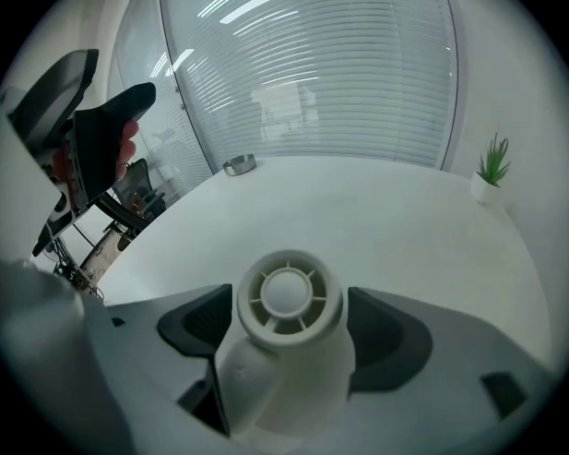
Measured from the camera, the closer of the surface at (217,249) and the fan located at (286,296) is the fan located at (286,296).
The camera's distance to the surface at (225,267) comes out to seventeen centimetres.
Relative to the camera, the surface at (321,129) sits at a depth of forty-one centimetres.
